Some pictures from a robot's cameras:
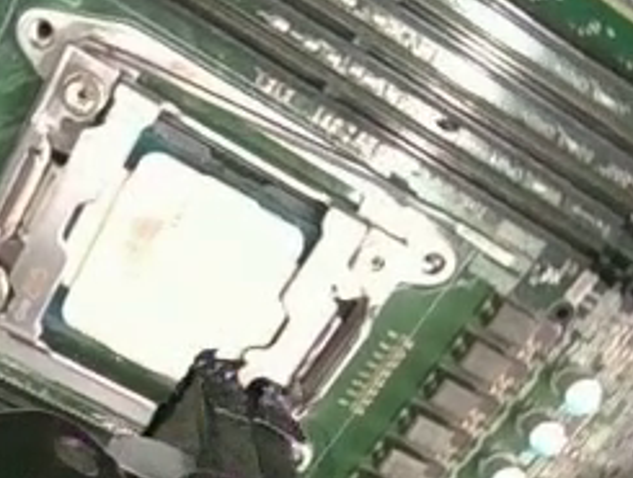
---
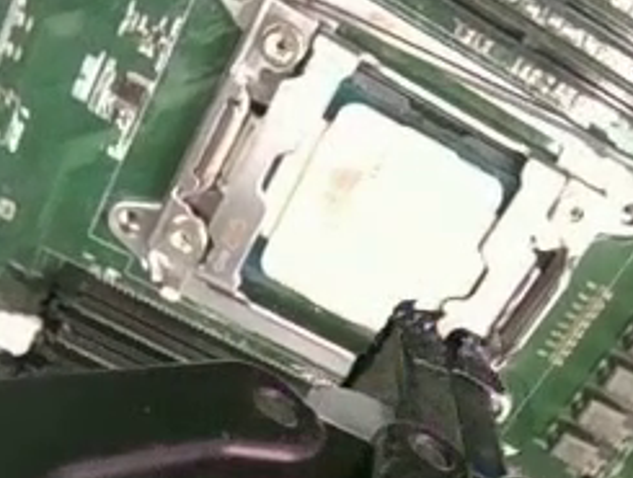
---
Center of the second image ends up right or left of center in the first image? left
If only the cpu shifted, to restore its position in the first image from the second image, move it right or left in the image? left
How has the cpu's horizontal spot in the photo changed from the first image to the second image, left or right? right
